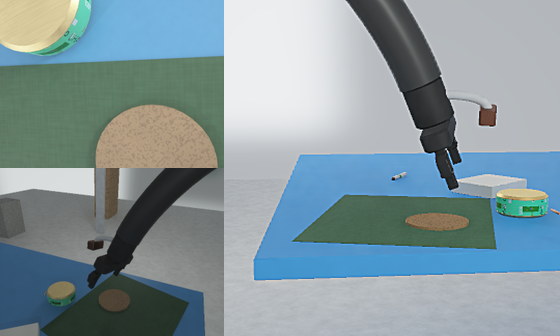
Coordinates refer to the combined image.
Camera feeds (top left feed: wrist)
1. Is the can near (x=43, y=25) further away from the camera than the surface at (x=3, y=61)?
Nope
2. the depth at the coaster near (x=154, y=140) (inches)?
Roughly 5.9 inches
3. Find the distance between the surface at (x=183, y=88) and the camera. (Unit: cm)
Roughly 14.7 centimetres
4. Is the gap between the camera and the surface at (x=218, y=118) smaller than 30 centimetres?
Yep
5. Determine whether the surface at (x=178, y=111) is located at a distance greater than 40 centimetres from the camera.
Nope
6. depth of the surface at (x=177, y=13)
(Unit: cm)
Roughly 14.6 centimetres
